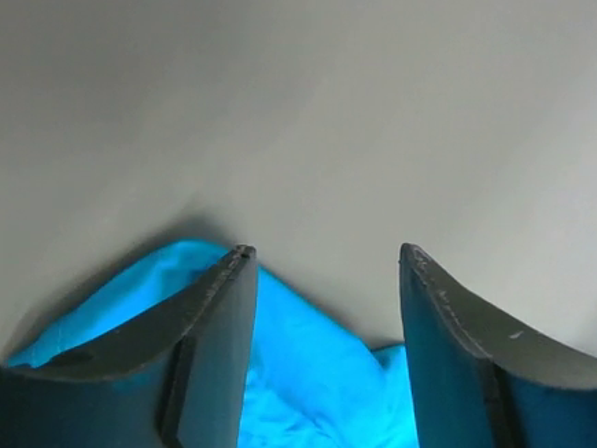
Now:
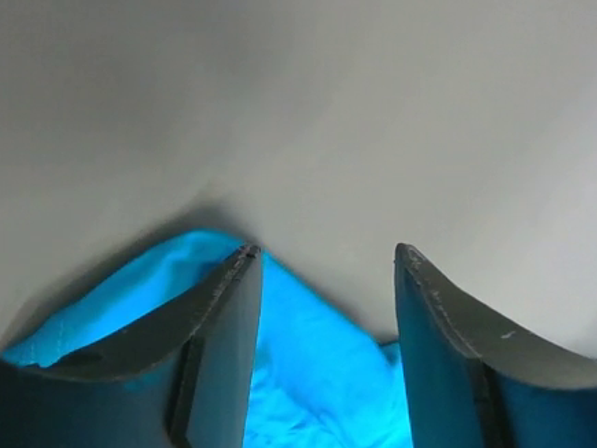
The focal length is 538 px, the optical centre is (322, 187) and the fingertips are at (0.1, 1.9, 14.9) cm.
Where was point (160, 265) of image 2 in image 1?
[150, 274]
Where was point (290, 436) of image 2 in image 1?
[285, 438]
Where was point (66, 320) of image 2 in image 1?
[64, 328]
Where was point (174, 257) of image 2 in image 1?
[164, 266]
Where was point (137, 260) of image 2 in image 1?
[128, 270]
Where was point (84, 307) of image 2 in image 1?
[80, 315]
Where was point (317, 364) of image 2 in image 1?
[311, 368]
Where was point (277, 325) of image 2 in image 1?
[269, 328]
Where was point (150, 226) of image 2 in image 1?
[141, 235]
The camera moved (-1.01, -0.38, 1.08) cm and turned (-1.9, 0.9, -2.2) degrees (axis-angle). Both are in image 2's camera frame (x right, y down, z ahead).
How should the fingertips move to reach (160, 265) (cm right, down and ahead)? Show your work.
In image 1: (150, 274)
Lens distortion: small
With the camera's turn undone = (150, 274) rotated by (1.9, -0.9, 2.2) degrees = (139, 249)
Disparity in x = 139 - 160 = -21 px
Pixels from centre = 139 - 322 = -183 px
Depth = (focal length * move right - pixels from centre * move ahead) / disparity = (538 * (-1.01) - (-183) * 1.08) / (-21) = (-543.38 - (-197.64)) / (-21) = -345.74 / (-21) = 16.5 cm
Right of the camera = (x - centre x) * depth / focal length = (160 - 322) * 16.5 / 538 = -5.0 cm
Down from the camera = (y - centre y) * depth / focal length = (265 - 187) * 16.5 / 538 = 2.4 cm
From the fingertips = (right, down, depth) - fingertips = (-5.0, 2.4, 16.5) - (0.1, 1.9, 14.9) = (-5.1, 0.5, 1.6) cm
Is that point where the fingertips would close? no
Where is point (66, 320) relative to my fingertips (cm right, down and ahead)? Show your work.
In image 1: (64, 328)
Lens distortion: small
With the camera's turn undone = (64, 328) rotated by (1.9, -0.9, 2.2) degrees = (51, 300)
Disparity in y = 300 - 320 = -20 px
Pixels from centre = 300 - 187 = 113 px
Depth = (focal length * move down - pixels from centre * move ahead) / disparity = (538 * (-0.38) - 113 * 1.08) / (-20) = (-204.44 - 122.04) / (-20) = -326.48 / (-20) = 16.3 cm
Right of the camera = (x - centre x) * depth / focal length = (66 - 322) * 16.3 / 538 = -7.8 cm
Down from the camera = (y - centre y) * depth / focal length = (320 - 187) * 16.3 / 538 = 4.0 cm
From the fingertips = (right, down, depth) - fingertips = (-7.8, 4.0, 16.3) - (0.1, 1.9, 14.9) = (-7.9, 2.1, 1.4) cm
Is that point where the fingertips would close? no
